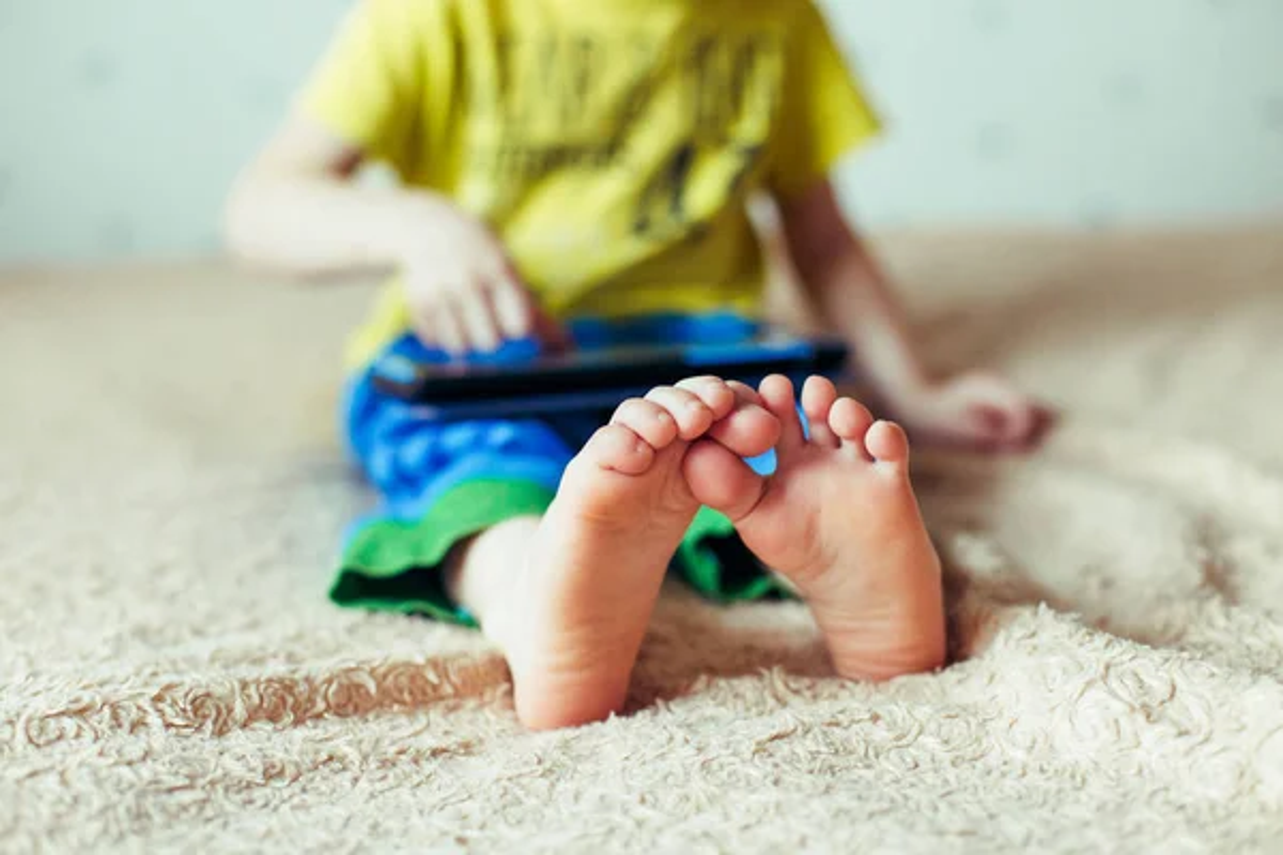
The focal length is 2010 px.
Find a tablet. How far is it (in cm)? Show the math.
Pixel: (595, 372)
Opposite edges: (381, 390), (847, 351)
Size in pixels = √((847 − 381)² + (390 − 351)²) = 468 px
True size ≈ 24.0 cm
Depth = focal length × true size ÷ size in pixels = 2010 × 24.0 ÷ 468 = 103.1 cm
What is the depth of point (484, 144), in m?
1.175
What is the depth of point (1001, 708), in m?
0.830
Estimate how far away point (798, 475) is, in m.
0.840
